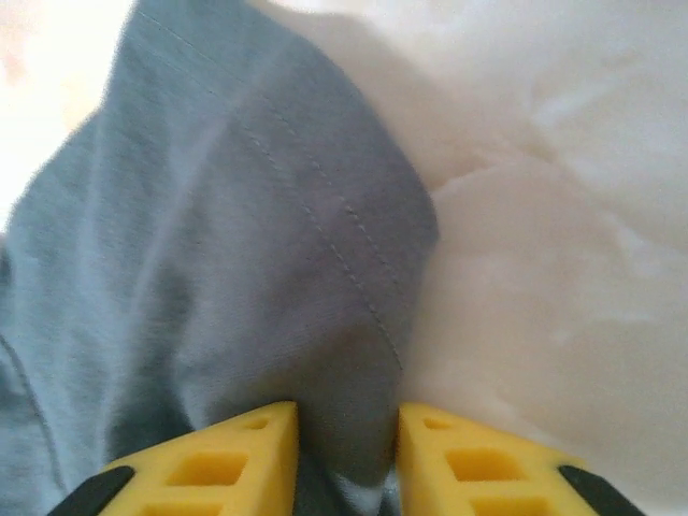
Find out if pixel <363, 118> is farther than 17cm from the camera
a) No
b) Yes
Answer: a)
Which is at a greater distance from the camera, pixel <506, 435> or pixel <138, 100>?
a) pixel <138, 100>
b) pixel <506, 435>
Answer: a)
From this vantage point, how far off is pixel <619, 263>?
a) 7.8cm
b) 2.3cm
c) 4.2cm
d) 1.2cm
Answer: a)
Checking: how far is pixel <58, 485> from my camera right now?
a) 12.7cm
b) 5.9cm
Answer: a)
Are the camera and pixel <127, 341> separated by more than 5cm?
a) Yes
b) No
Answer: a)
depth from camera for pixel <305, 362>
a) 8.7cm
b) 5.6cm
c) 13.6cm
d) 21.2cm
Answer: a)
